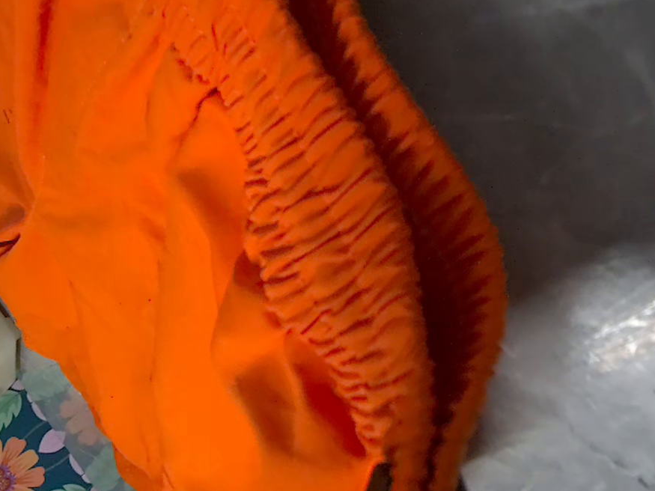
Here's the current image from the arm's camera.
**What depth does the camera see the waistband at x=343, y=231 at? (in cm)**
About 10.5 centimeters.

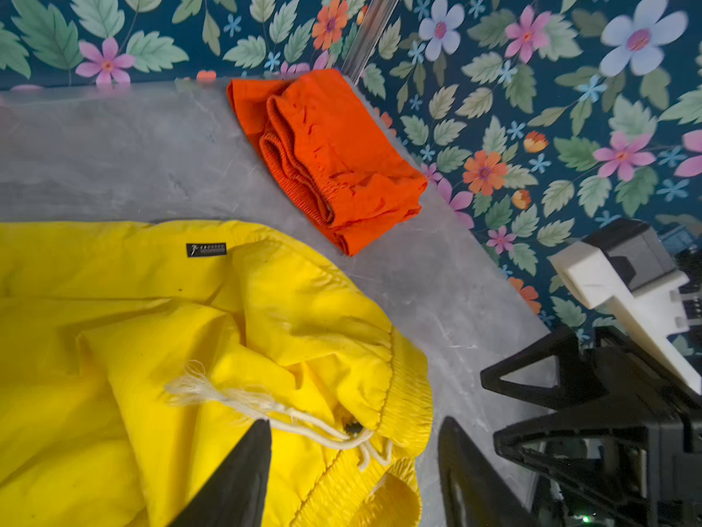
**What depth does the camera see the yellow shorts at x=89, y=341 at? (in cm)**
About 22.9 centimeters.

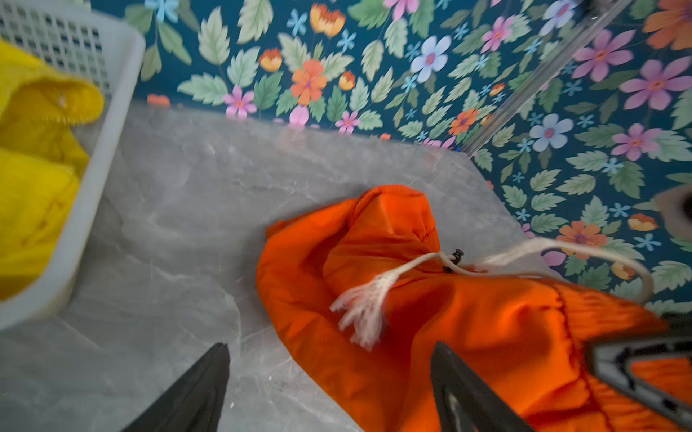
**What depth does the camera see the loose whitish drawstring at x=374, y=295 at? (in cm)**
About 21.5 centimeters.

